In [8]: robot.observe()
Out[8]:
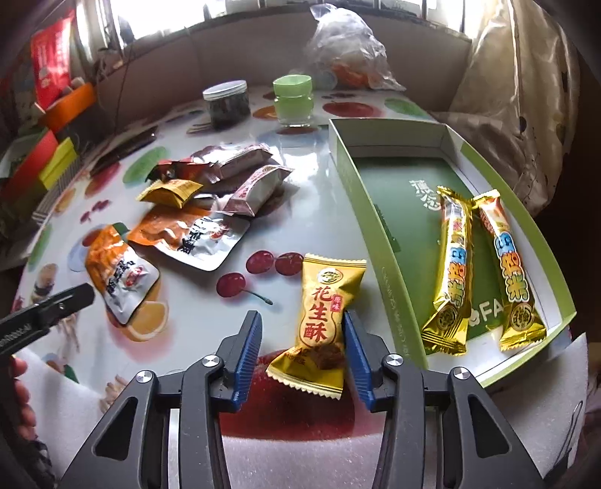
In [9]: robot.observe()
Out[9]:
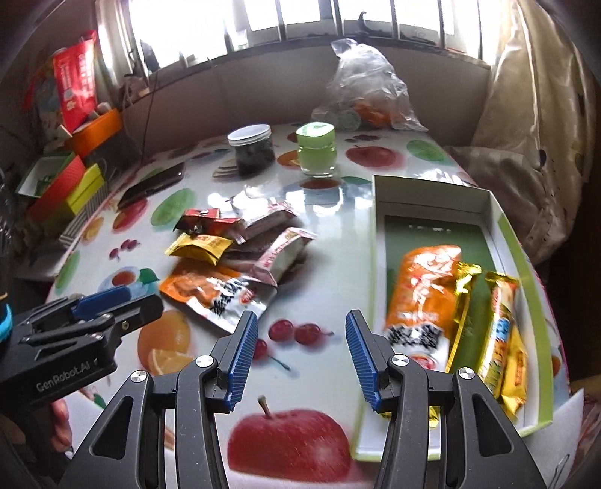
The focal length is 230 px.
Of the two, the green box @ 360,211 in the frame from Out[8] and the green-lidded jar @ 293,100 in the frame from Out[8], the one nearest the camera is the green box.
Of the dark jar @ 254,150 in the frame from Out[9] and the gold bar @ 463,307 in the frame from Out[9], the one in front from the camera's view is the gold bar.
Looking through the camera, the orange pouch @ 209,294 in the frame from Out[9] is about 191 millimetres away.
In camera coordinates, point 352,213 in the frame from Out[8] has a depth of 175 millimetres.
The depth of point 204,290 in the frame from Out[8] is 147 millimetres.
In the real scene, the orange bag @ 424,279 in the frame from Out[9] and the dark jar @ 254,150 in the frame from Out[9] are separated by 296 millimetres, point to point.
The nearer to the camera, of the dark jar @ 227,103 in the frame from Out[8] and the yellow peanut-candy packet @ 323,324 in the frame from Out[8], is the yellow peanut-candy packet.
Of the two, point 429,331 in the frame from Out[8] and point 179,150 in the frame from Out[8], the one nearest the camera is point 429,331 in the frame from Out[8].
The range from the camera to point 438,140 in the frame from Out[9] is 508 millimetres.
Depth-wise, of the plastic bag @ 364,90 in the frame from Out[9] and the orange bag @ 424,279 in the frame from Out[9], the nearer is the orange bag.
